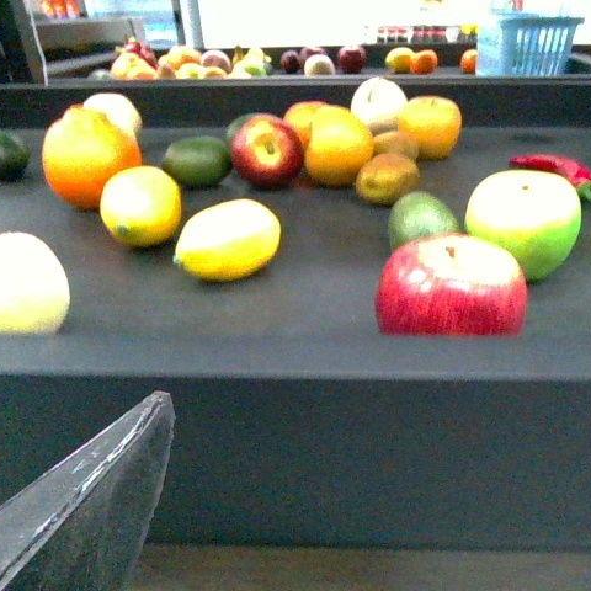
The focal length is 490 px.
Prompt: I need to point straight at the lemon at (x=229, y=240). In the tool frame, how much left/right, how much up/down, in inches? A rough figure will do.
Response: Shift 4 in left and 3 in down.

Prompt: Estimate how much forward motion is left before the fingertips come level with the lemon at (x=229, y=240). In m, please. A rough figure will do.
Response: 0.27 m or so.

